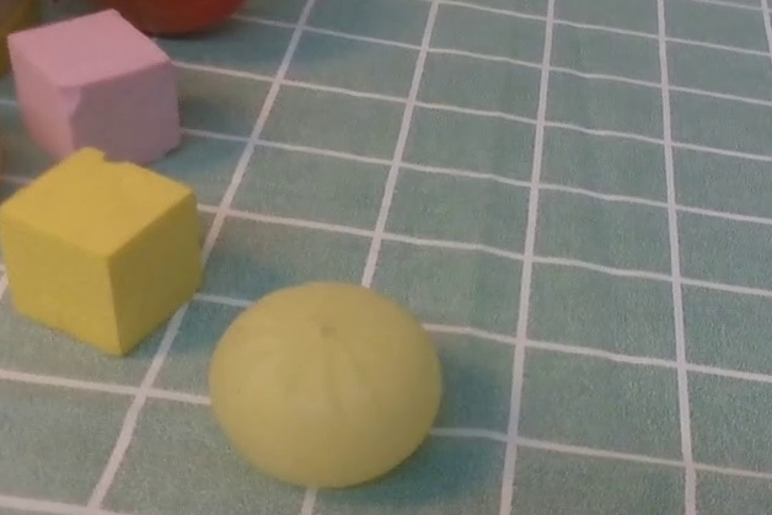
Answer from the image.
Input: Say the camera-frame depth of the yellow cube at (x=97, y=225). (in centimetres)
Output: 28.2 centimetres.
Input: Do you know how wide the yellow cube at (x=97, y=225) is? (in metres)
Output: 0.054 metres.
